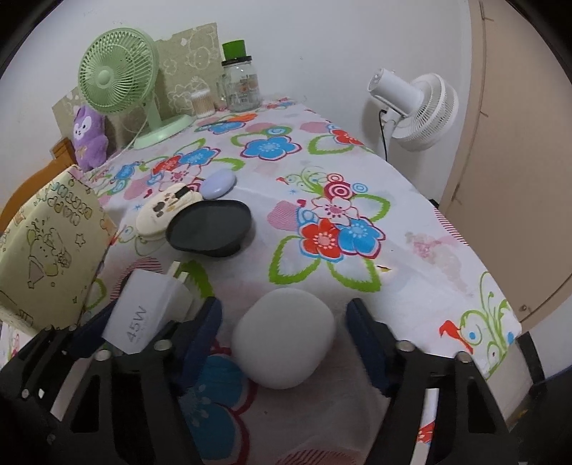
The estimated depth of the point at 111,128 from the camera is 0.454 m.
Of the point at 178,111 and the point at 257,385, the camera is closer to the point at 257,385.
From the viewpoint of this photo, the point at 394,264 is 0.138 m away.
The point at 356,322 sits 0.095 m from the camera.
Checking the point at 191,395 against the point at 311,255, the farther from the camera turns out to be the point at 311,255.
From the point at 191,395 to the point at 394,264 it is 0.154 m.
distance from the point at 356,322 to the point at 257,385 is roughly 0.061 m
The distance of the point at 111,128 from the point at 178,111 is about 0.235 m.
